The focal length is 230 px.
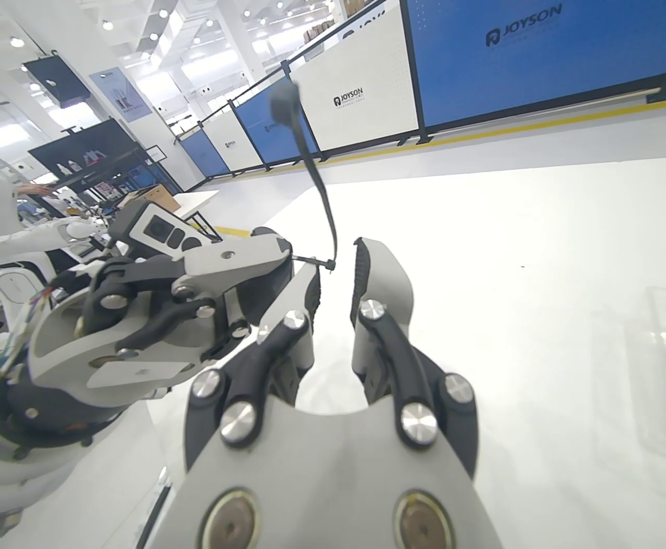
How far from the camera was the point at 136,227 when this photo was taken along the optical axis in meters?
0.167

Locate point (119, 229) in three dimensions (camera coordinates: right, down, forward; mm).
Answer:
(-163, -19, 164)

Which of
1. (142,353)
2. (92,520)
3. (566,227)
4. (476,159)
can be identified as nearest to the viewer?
(142,353)

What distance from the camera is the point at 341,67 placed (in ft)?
7.062

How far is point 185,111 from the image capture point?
14.167 ft

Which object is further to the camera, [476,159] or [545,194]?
[476,159]

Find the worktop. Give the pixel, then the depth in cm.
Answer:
(520, 234), 28.9 cm

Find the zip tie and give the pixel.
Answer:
(323, 203)

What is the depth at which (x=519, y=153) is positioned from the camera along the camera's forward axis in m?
1.570

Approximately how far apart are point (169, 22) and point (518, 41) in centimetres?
524.6

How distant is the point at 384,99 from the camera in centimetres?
218.0

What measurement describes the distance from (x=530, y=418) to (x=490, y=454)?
4.0 cm

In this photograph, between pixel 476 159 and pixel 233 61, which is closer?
pixel 476 159

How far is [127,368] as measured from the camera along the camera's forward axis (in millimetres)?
114

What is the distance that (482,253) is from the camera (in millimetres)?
290

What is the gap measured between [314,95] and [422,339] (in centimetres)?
289.8

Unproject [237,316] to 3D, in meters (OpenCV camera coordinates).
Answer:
(-0.060, 0.032, 0.124)

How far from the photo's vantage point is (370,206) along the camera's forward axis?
0.470m

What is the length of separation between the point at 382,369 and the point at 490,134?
2.369 m
